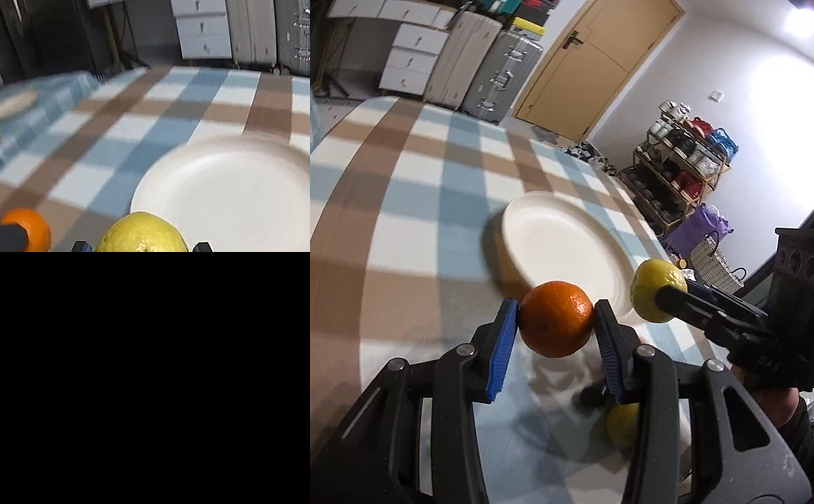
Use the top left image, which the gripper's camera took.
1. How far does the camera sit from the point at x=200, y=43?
1.775 m
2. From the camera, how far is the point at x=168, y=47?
2.315 m
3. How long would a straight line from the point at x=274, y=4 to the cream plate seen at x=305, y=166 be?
1.551 m
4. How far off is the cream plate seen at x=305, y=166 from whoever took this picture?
0.248 m
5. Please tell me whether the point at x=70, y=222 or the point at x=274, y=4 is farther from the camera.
The point at x=274, y=4
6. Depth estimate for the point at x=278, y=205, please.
0.230 m
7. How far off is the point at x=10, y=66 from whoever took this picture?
2.601 m
